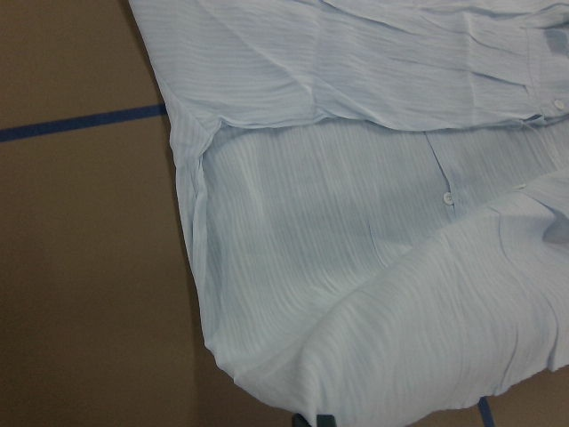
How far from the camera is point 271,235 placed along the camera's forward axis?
0.349m

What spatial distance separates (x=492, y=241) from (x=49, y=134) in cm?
35.6

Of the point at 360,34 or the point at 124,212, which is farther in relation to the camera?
the point at 360,34

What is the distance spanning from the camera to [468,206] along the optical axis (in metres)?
0.401

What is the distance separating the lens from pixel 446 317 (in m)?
0.275

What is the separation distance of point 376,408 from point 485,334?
10.8cm

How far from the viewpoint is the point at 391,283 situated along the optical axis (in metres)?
0.281

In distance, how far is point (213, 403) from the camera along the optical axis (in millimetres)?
311

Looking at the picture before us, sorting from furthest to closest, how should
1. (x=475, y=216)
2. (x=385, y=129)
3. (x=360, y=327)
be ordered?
(x=385, y=129) > (x=475, y=216) > (x=360, y=327)

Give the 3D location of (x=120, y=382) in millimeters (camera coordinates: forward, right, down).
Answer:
(299, -119, 120)

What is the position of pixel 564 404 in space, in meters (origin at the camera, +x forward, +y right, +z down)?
(0.380, 0.258, 0.175)

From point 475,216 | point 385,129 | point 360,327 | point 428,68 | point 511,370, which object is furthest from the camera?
point 428,68

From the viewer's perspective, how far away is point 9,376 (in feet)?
0.932

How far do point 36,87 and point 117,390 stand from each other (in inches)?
9.61

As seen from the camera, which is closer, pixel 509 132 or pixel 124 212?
pixel 124 212

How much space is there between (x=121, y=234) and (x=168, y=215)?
0.038 m

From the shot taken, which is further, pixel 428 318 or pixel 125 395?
pixel 125 395

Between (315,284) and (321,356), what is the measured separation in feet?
0.420

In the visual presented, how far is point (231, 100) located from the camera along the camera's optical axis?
0.367m

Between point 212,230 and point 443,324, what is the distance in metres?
0.186

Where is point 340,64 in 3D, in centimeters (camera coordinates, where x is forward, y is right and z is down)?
(40.1, 5.3, -14.7)

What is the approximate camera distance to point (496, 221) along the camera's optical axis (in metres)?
0.329

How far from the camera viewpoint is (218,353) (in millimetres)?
314
